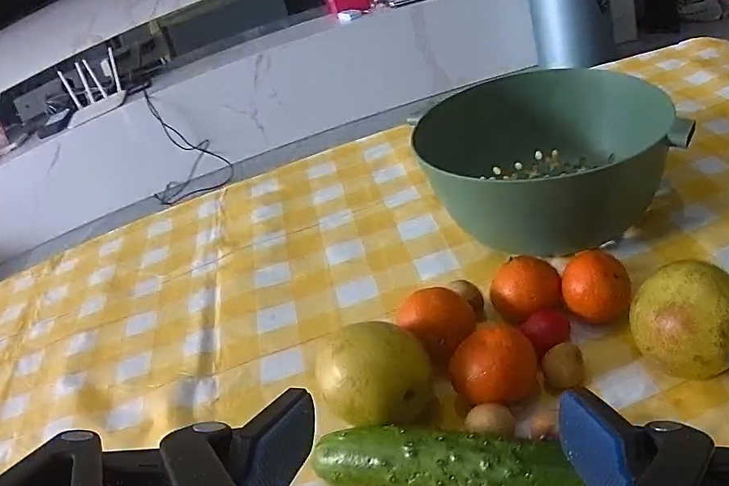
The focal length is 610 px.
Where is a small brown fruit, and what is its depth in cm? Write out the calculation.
Position in the image: (488, 418)
Opposite edges: (465, 416), (515, 422)
Apparent size = √((515 − 465)² + (422 − 416)²) = 50 px
True size ≈ 2.5 cm
Distance from the camera = focal length × true size / apparent size = 610 × 2.5 / 50 = 30.5 cm
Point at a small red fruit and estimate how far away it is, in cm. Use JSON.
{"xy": [546, 327], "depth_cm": 34.3}
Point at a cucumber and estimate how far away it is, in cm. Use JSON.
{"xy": [479, 473], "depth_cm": 25.7}
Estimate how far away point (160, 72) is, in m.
1.80
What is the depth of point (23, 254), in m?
1.68
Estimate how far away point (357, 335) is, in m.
0.31
